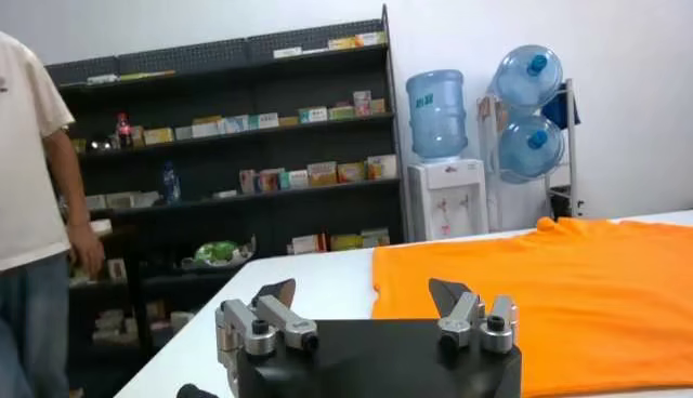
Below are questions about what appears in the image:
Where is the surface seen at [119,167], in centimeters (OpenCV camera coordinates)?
(-129.6, -19.8, 198.5)

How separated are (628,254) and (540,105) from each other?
1.217 m

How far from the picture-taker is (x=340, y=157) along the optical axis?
196.3 cm

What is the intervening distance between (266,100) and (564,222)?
5.295 ft

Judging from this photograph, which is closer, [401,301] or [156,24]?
[401,301]

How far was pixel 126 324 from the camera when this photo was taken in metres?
2.018

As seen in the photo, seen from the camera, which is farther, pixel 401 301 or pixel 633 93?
pixel 633 93

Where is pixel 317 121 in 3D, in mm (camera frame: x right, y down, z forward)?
(-157, -396, 1748)

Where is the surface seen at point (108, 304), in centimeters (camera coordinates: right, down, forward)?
(-144.0, 60.9, 210.3)

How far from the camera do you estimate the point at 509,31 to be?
186.7 cm

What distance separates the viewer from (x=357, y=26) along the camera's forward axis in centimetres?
185.9

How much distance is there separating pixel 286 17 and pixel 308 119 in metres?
0.581

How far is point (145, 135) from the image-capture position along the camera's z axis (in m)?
1.808

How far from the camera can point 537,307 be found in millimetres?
411

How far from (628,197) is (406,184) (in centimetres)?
129.9

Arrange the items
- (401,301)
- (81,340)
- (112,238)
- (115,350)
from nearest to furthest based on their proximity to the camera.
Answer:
(401,301)
(112,238)
(115,350)
(81,340)

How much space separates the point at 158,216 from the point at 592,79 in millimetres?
2516

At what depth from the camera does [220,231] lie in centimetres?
201.7

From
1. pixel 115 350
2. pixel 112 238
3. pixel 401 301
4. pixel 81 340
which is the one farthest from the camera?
pixel 81 340

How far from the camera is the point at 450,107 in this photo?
1.634 m

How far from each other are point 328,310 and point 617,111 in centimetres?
218.6

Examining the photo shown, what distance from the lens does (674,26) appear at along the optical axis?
1.863 m

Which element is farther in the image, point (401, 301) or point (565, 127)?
point (565, 127)
